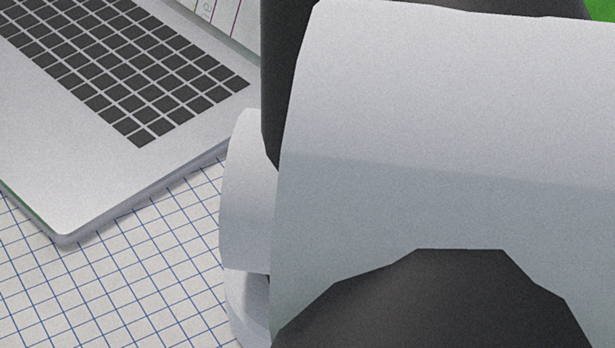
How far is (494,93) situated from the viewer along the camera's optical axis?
0.228 meters

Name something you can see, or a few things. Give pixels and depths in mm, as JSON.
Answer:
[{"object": "laptop", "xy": [117, 101], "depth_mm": 816}]

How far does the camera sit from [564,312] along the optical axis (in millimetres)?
222

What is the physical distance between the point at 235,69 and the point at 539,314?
25.42 inches

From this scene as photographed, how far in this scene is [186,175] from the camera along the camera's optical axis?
770mm

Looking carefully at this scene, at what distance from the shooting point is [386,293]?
221mm

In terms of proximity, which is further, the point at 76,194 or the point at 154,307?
the point at 76,194

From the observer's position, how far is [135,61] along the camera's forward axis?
0.852 metres

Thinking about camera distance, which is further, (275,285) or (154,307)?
(154,307)

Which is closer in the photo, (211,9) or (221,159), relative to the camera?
(221,159)

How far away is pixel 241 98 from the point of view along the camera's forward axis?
819 mm

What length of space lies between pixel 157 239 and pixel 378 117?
0.516 metres

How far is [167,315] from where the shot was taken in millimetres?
677

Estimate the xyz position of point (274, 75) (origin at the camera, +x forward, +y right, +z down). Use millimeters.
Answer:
(541, -17, -52)

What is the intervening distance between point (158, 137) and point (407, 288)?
1.915 feet

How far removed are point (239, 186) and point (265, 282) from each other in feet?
0.327

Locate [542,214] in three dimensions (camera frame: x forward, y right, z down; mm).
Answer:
(220, 50, 9)

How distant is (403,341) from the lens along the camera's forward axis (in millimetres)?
214
